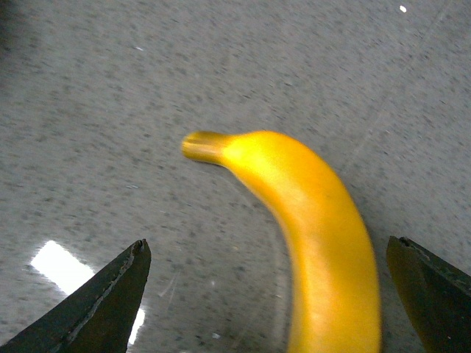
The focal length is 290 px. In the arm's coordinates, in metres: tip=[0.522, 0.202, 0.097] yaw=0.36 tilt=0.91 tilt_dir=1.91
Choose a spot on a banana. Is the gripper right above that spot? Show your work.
Banana: pixel (309, 220)
Going straight down, the gripper lands at: (247, 264)
Gap right in the image ≈ 0.025 m
Gap up in the image ≈ 0.015 m
Image right, in the arm's axes = (cos(yaw), sin(yaw)) = (cos(0.36), sin(0.36)) = (0.936, 0.352)
Image up, in the arm's axes = (-sin(yaw), cos(yaw)) = (-0.352, 0.936)
Move = gap right * image right + gap up * image up = 0.025 * (0.936, 0.352) + 0.015 * (-0.352, 0.936) = (0.018, 0.023) m
Goal = tip + move = (0.522, 0.202) + (0.018, 0.023) = (0.540, 0.225) m
Length of the move = sqrt(0.018^2 + 0.023^2) = 0.029 m
Lined up (within 0.02 m)? 0.029 >= 0.02, so no
